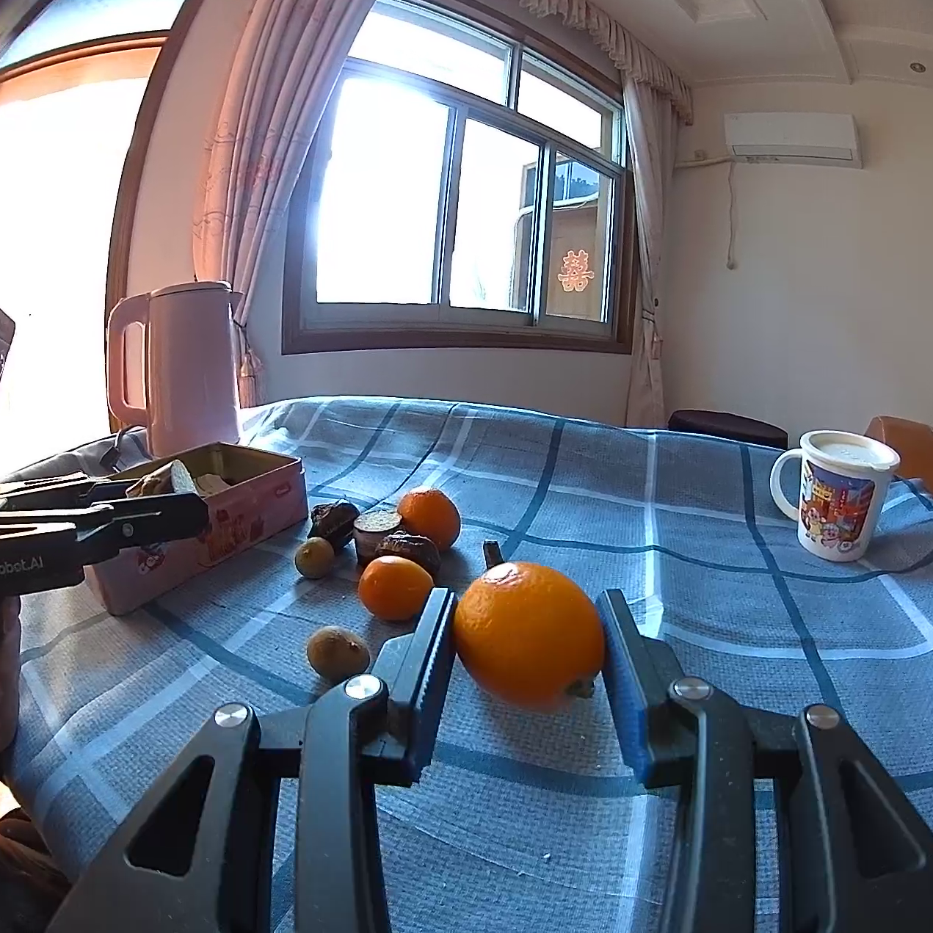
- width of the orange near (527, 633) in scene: 3.3 centimetres
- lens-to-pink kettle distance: 42.0 centimetres
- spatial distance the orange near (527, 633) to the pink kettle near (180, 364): 55.9 centimetres
